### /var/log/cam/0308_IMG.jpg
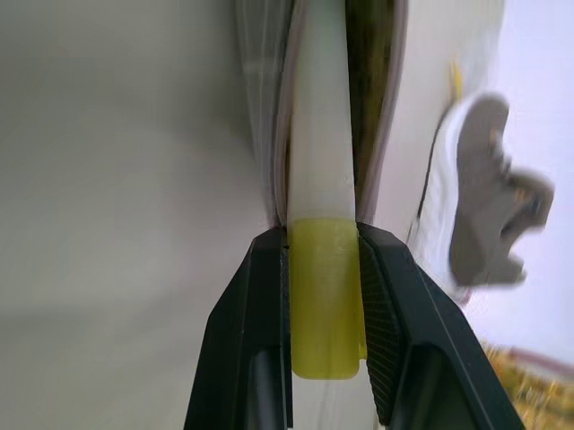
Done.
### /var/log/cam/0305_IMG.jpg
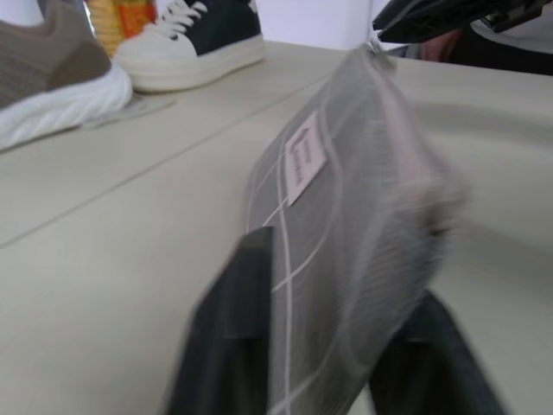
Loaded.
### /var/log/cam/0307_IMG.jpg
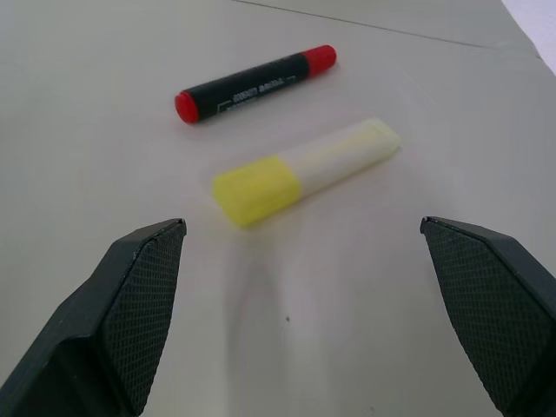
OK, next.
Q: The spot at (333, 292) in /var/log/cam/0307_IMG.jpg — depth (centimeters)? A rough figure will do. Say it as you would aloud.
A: Fourteen centimetres.
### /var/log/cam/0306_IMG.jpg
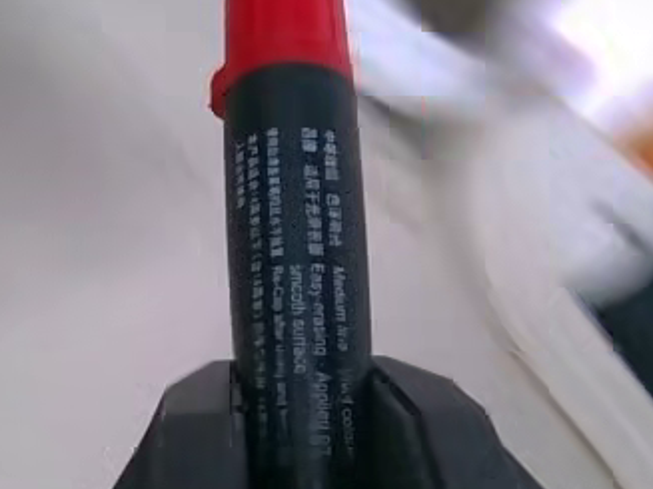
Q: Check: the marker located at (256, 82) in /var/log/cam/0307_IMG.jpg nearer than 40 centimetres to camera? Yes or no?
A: Yes.
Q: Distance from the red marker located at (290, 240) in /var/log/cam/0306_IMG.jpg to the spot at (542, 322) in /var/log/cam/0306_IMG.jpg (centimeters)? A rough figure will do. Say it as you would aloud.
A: Thirty centimetres.
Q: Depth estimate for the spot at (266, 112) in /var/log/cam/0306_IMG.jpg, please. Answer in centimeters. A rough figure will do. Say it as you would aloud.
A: Nine centimetres.
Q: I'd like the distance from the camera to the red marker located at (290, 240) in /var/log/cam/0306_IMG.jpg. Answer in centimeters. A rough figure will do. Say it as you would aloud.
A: Nine centimetres.
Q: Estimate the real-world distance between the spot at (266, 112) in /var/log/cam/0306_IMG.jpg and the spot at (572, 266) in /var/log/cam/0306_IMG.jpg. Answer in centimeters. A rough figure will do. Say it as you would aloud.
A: Twenty-nine centimetres.
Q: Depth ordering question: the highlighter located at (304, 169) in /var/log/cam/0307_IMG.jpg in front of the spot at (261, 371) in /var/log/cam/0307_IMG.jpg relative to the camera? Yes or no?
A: No.
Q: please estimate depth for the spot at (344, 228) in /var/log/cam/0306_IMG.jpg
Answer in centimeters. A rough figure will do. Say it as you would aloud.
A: Nine centimetres.
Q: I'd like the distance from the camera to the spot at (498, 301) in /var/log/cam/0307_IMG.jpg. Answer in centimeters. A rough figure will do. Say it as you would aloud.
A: Seven centimetres.
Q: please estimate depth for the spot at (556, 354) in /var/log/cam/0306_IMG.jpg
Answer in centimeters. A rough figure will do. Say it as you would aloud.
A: Thirty-seven centimetres.
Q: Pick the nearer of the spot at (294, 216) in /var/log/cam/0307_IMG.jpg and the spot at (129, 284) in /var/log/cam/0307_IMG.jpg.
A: The spot at (129, 284) in /var/log/cam/0307_IMG.jpg.
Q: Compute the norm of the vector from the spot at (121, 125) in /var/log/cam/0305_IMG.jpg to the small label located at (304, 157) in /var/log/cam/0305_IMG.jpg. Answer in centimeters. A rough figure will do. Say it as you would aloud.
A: Thirty centimetres.
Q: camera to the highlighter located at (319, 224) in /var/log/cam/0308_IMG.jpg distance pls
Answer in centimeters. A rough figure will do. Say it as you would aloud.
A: Nine centimetres.
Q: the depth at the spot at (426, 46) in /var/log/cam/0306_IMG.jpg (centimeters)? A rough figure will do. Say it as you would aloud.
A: Thirty-five centimetres.
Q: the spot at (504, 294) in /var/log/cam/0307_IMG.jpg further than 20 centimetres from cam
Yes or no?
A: No.
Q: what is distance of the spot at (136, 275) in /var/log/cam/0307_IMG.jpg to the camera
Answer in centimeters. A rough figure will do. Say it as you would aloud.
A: Seven centimetres.
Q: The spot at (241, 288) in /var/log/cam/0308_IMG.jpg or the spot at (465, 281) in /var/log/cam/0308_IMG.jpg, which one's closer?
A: The spot at (241, 288) in /var/log/cam/0308_IMG.jpg.
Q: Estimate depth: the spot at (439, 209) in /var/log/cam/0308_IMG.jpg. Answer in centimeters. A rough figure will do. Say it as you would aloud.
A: Forty centimetres.
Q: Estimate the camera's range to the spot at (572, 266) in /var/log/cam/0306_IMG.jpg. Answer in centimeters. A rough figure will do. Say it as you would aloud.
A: Thirty-six centimetres.
